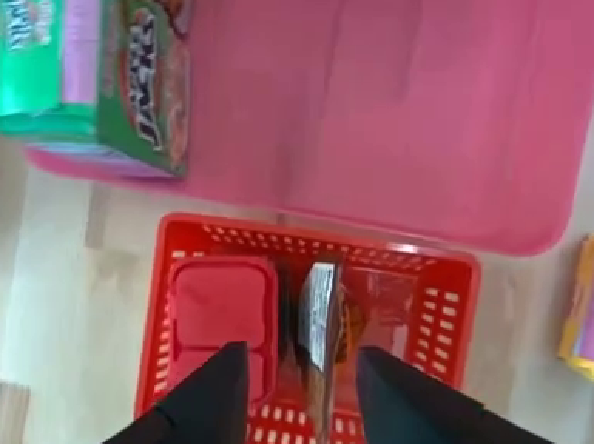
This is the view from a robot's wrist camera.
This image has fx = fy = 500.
The TCP must translate sideways to align with the red-lidded container seen at (224, 289), by 24 mm to the left.
The red basket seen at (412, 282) lies roughly 190 mm from the fingertips.
The forward distance from the fingertips along the tool axis to the red-lidded container seen at (224, 289) is 101 mm.
